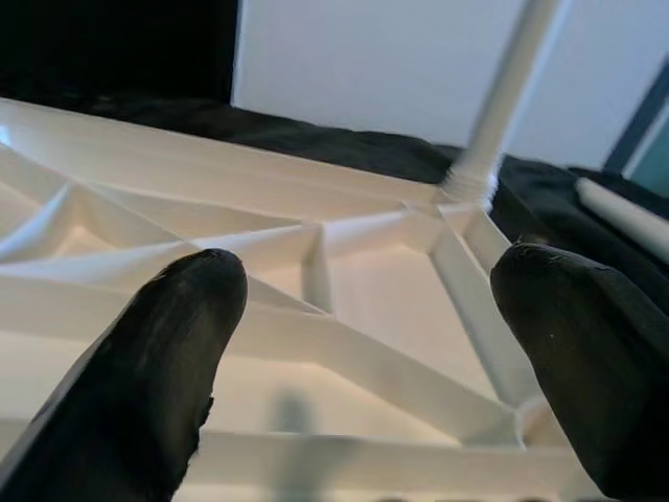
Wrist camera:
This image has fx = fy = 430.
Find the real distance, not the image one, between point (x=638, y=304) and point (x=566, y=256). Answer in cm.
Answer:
The distance is about 1.9 cm.
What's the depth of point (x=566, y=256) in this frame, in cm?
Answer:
Somewhere near 8.4 cm.
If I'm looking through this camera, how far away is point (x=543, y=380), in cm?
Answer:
About 8.5 cm.
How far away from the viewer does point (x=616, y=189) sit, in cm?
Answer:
I'd say 87.6 cm.
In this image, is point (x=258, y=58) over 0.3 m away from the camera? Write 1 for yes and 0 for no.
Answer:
1
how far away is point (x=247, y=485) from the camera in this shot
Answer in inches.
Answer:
6.2 in, roughly.
